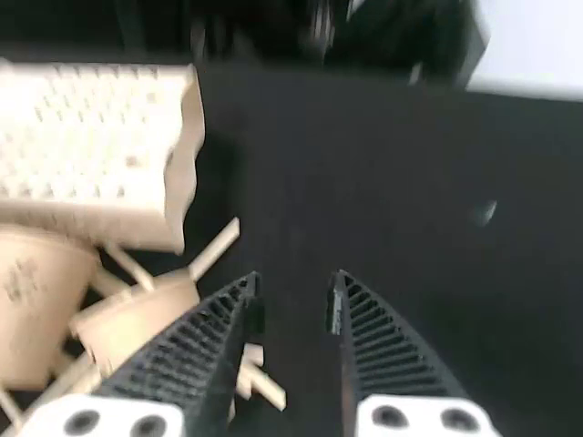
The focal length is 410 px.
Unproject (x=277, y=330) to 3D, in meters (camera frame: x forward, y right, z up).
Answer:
(0.297, -0.006, -0.085)

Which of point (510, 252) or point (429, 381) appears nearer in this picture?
point (429, 381)

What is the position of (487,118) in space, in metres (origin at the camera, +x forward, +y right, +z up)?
(0.382, 0.185, 0.086)

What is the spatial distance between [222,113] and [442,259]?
0.744 ft

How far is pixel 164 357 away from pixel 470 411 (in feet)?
0.206

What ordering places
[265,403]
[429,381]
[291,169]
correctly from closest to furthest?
1. [429,381]
2. [265,403]
3. [291,169]

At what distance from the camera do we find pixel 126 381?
0.278ft

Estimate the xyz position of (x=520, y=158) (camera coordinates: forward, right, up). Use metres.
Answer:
(0.364, 0.205, 0.047)

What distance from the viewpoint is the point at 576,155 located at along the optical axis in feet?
1.204

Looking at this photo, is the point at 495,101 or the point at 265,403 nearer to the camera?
the point at 265,403

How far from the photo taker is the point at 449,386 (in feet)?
0.278

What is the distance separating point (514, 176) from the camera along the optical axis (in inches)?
14.05

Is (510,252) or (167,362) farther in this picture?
(510,252)

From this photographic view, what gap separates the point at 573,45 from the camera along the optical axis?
62.7 cm

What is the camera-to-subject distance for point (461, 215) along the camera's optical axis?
34.0 cm

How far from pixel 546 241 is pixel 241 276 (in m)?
0.243

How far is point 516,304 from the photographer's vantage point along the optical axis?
12.17 inches

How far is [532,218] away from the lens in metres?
0.340

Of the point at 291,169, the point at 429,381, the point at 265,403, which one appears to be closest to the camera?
the point at 429,381

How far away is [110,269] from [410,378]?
27.4cm

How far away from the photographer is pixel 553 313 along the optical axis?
12.07 inches

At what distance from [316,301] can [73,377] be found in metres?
0.171

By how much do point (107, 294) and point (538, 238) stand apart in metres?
0.336
